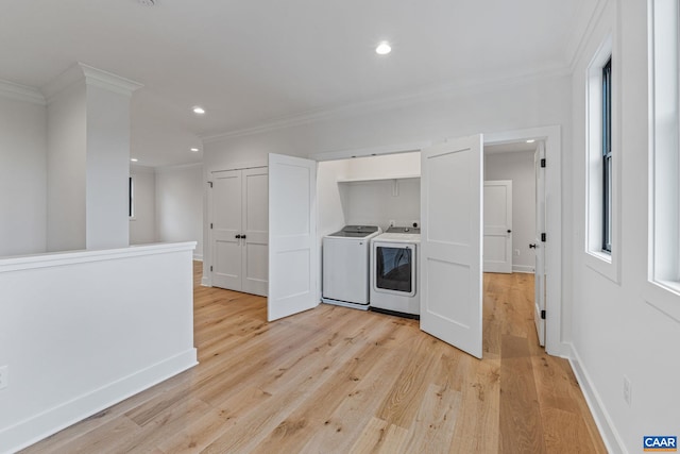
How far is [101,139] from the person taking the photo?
111 inches

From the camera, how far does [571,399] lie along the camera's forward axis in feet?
6.28

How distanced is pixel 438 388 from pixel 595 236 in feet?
5.10

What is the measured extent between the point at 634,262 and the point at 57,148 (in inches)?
187

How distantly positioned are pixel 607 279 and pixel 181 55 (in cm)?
345

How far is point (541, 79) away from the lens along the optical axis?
262 centimetres

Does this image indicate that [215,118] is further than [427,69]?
Yes

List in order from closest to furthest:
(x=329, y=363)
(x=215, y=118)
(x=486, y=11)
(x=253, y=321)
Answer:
(x=486, y=11) → (x=329, y=363) → (x=253, y=321) → (x=215, y=118)

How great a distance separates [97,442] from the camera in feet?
5.09

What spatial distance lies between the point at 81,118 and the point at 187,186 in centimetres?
524

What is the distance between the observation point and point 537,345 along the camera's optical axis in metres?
2.72

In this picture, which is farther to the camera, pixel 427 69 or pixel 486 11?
pixel 427 69

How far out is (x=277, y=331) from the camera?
3.09m

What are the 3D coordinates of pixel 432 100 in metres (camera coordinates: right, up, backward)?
(0.98, 1.33, -3.11)

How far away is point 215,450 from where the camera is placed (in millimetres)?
1496

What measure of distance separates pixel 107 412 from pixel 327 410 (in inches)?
52.9

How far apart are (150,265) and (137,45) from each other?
1.74 m

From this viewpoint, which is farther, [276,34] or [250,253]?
[250,253]

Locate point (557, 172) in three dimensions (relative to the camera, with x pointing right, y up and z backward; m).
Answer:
(1.86, 0.46, -2.53)

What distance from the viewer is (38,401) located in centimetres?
159

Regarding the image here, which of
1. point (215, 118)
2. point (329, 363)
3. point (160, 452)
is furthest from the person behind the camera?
point (215, 118)

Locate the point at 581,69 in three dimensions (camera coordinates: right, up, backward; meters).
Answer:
(1.79, 1.16, -2.18)

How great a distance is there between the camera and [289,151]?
4.08 metres
